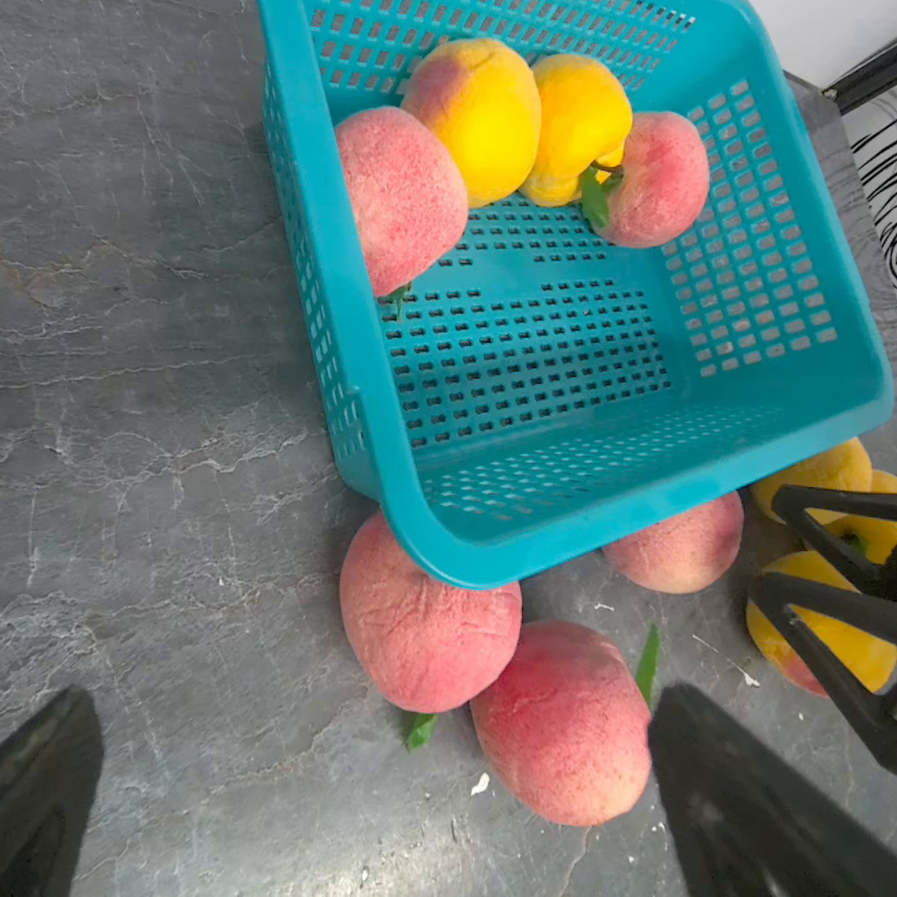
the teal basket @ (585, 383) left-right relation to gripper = right
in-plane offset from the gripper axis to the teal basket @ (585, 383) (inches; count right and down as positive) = 5.2, 3.1
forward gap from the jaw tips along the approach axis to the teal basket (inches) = 10.4
